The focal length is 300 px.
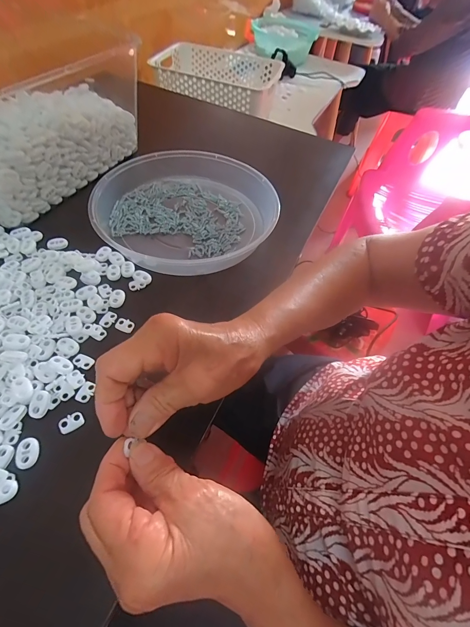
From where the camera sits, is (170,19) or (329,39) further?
(329,39)

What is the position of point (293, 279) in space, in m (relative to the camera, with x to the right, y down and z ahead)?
(0.056, -0.032, 0.289)

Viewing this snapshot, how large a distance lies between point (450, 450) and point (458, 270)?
12.3 centimetres

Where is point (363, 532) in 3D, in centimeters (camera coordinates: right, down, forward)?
(9.6, 16.3, 22.7)

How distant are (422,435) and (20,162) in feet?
1.54

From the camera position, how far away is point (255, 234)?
1.366 ft

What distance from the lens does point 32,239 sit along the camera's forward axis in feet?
1.22

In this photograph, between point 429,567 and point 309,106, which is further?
point 309,106

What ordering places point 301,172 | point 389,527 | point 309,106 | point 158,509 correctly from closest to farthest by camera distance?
1. point 158,509
2. point 389,527
3. point 301,172
4. point 309,106

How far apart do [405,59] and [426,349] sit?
175.5 centimetres

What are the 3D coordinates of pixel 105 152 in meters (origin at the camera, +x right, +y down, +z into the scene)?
(-0.193, -0.240, 0.454)

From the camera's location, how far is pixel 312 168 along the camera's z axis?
1.787 ft

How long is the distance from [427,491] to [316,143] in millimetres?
590

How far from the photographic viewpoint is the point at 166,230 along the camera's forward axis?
1.329 ft

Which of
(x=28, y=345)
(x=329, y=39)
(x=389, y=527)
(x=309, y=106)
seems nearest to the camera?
(x=389, y=527)

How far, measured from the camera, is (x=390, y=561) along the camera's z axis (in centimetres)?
20.0

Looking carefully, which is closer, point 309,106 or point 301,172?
point 301,172

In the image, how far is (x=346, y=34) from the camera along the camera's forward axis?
1.21 metres

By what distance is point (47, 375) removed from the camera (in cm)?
27.6

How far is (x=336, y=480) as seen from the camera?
0.28 meters

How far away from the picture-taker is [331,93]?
3.559ft

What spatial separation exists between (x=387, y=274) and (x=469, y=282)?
87 millimetres

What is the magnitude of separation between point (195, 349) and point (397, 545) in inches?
7.18
